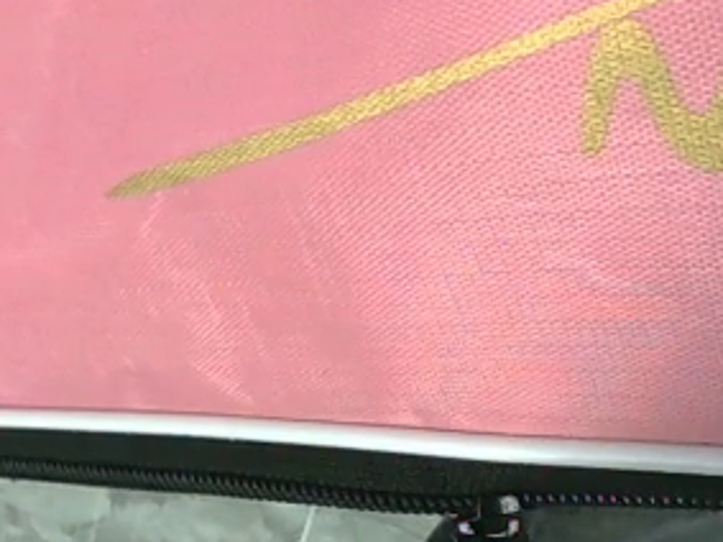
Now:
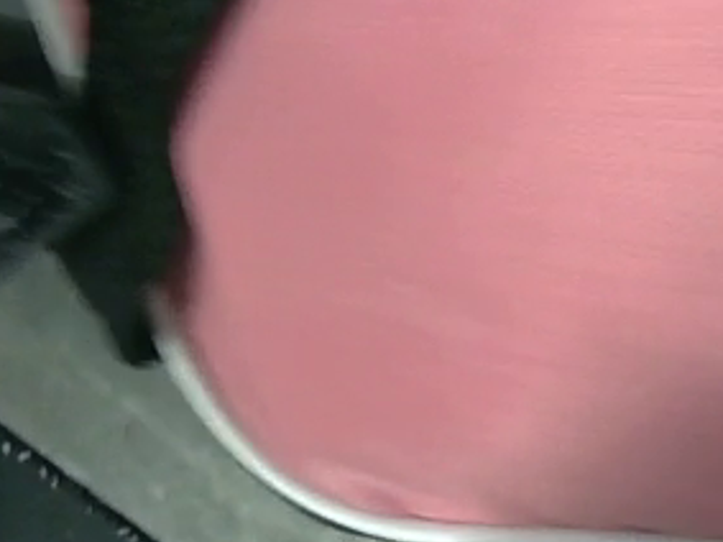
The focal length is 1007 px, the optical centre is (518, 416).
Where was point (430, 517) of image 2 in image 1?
moved
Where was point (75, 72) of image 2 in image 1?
out of view
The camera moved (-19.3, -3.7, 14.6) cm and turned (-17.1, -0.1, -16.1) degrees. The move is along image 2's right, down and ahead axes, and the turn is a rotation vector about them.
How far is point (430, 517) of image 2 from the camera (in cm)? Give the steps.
Same point in image 1: it moved, so can't triangulate
Depth ≈ 13.3 cm
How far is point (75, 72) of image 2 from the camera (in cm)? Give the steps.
Same point in image 1: out of view, so can't triangulate
Depth ≈ 11.3 cm
